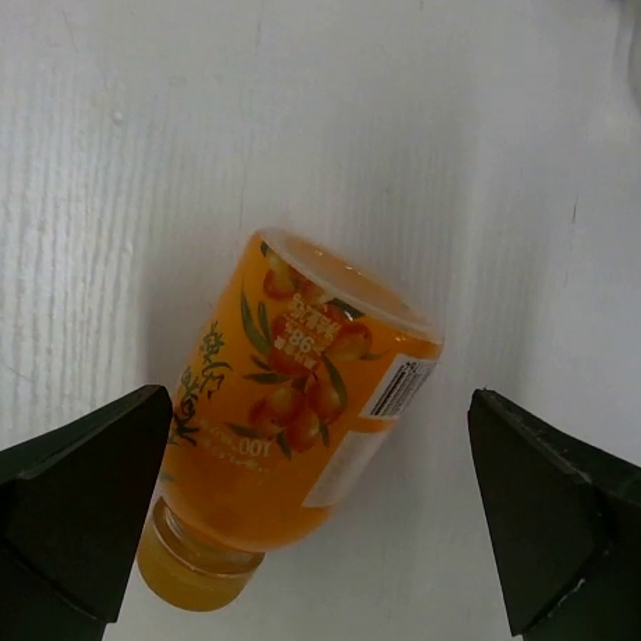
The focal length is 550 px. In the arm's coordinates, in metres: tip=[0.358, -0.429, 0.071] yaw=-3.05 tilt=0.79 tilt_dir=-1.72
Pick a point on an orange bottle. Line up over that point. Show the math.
Orange bottle: pixel (311, 356)
Going straight down, the gripper lands at: (316, 401)
Offset right in the picture ≈ -0.004 m
Offset up in the picture ≈ 0.014 m
Picture right, in the arm's axes = (cos(yaw), sin(yaw)) = (cos(-3.05), sin(-3.05)) = (-0.996, -0.091)
Picture up, in the arm's axes = (-sin(yaw), cos(yaw)) = (0.091, -0.996)
Move = offset right × picture right + offset up × picture up = -0.004 × (-0.996, -0.091) + 0.014 × (0.091, -0.996) = (0.005, -0.014) m
Goal = tip + move = (0.358, -0.429) + (0.005, -0.014) = (0.363, -0.443) m
Length of the move = √(0.005² + (-0.014)²) = 0.015 m
Lined up to begin with (within 0.02 m)? 0.015 < 0.02, so yes
